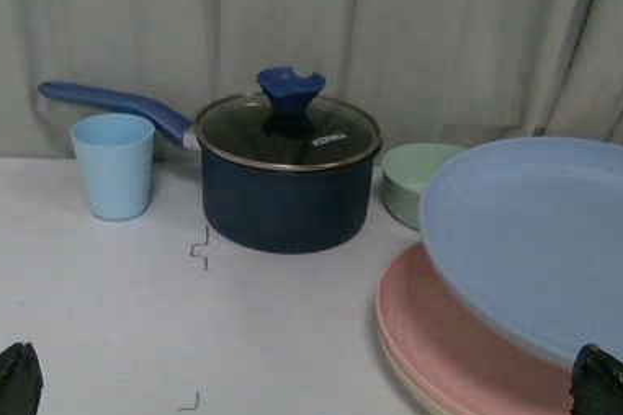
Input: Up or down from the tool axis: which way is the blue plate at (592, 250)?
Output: You'd move down.
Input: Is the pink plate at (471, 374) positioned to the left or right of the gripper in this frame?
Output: Right, that's it.
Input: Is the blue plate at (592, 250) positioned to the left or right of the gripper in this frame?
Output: Right, that's it.
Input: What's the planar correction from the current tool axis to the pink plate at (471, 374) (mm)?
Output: The gripper should go 148 millimeters to the right and 237 millimeters down.
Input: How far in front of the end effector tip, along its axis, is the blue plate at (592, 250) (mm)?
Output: 290 millimeters along the approach axis.
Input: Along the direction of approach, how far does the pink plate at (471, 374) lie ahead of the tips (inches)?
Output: Close to 9.4 inches.
